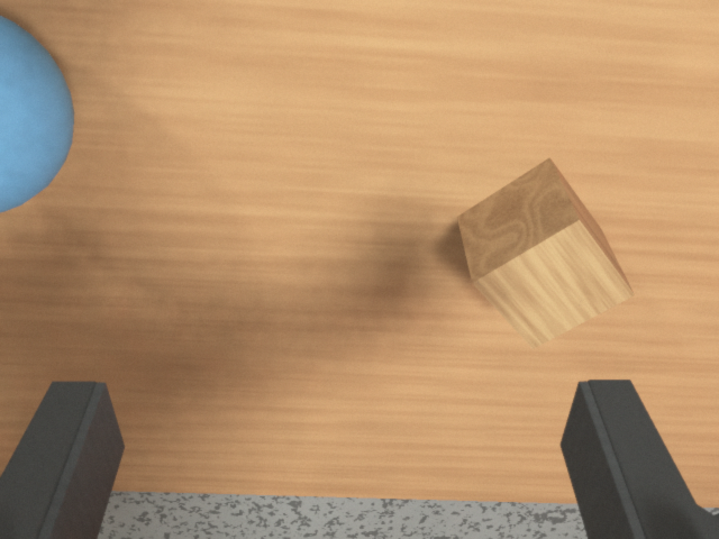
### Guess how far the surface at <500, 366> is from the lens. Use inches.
12.1 inches

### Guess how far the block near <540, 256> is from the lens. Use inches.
8.7 inches

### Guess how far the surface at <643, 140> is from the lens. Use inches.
9.5 inches

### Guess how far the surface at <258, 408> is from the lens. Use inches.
12.7 inches

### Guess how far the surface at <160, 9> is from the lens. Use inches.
8.3 inches

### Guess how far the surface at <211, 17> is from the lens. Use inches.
8.4 inches

